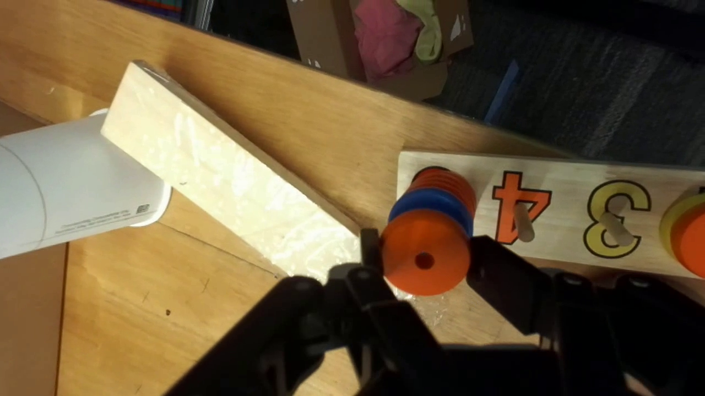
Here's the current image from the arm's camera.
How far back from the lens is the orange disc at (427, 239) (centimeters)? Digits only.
15.5
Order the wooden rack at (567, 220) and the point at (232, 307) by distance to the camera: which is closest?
wooden rack at (567, 220)
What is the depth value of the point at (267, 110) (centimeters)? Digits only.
25.5
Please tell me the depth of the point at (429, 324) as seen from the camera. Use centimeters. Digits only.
26.1
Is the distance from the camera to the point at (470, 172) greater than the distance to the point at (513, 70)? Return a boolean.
False
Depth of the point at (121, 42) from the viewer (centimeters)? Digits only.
27.3
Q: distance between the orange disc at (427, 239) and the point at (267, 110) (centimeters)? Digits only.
14.8
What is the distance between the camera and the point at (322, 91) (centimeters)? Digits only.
24.1
